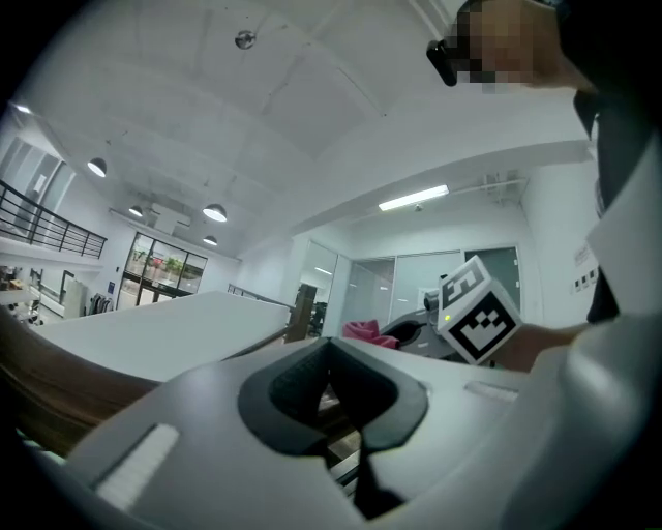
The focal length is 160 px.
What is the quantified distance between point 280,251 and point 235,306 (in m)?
1.888

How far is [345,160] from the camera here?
171.3 cm

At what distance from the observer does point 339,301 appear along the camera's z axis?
3.377 metres

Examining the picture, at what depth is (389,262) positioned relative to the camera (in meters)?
2.996

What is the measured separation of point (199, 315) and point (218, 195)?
3895 mm

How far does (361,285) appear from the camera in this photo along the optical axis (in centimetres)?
333.6

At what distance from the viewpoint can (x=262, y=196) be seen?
3.545 meters

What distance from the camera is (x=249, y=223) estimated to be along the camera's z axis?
473.8 centimetres

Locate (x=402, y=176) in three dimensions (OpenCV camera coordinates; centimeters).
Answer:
(57.4, -66.6, 102.8)

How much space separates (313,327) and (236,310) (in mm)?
3517

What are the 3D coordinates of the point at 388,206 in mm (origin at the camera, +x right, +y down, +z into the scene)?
(992, -935, 2355)

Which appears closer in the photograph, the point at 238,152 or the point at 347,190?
the point at 347,190

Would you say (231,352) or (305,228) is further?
(305,228)

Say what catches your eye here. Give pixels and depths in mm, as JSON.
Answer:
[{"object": "cloth", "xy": [361, 332], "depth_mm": 194}]

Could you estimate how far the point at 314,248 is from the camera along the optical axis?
3.158 metres

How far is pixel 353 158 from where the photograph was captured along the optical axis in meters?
1.608

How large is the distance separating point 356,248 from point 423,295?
71.67 inches

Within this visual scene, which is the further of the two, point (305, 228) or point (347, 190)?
point (305, 228)
